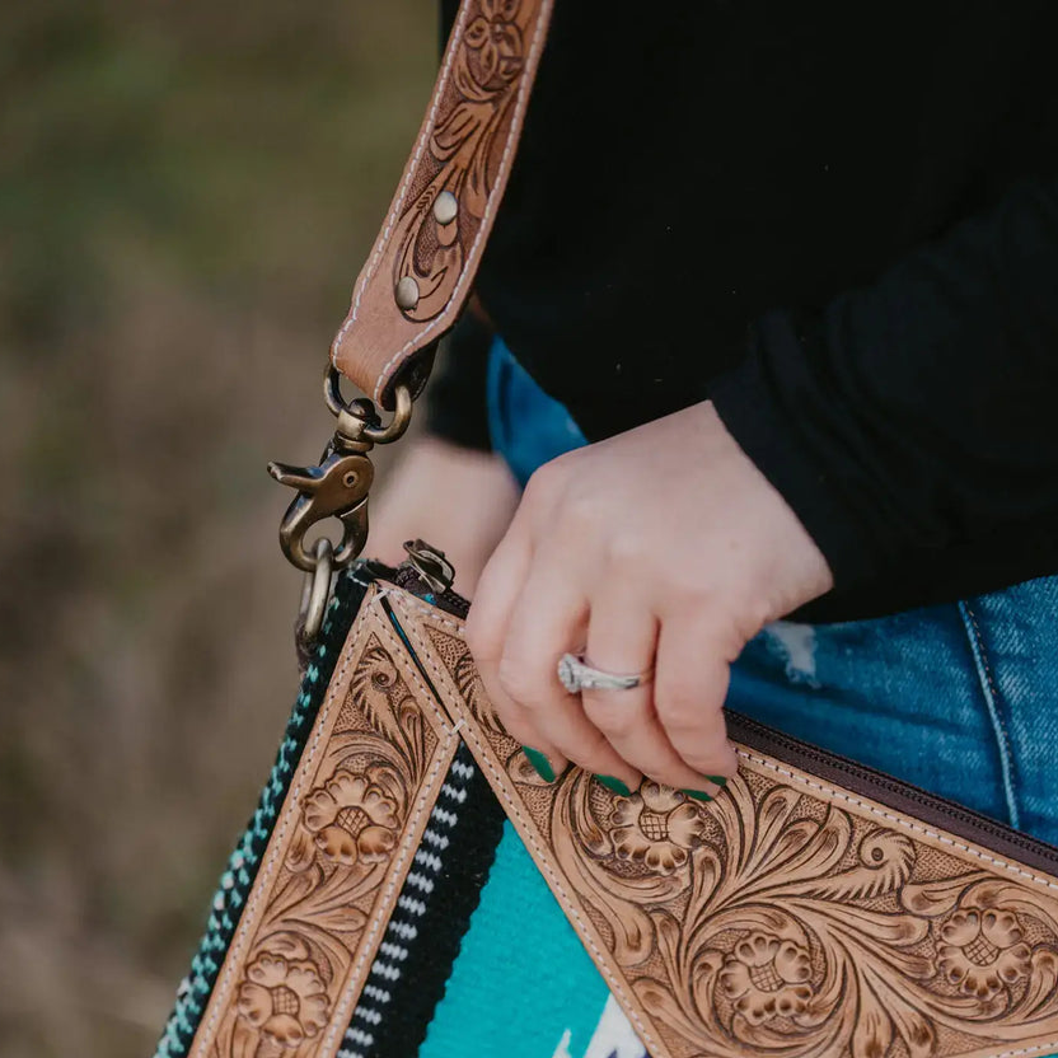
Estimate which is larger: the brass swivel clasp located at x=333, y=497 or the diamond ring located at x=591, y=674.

brass swivel clasp

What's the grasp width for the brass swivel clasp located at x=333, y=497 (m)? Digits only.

0.027

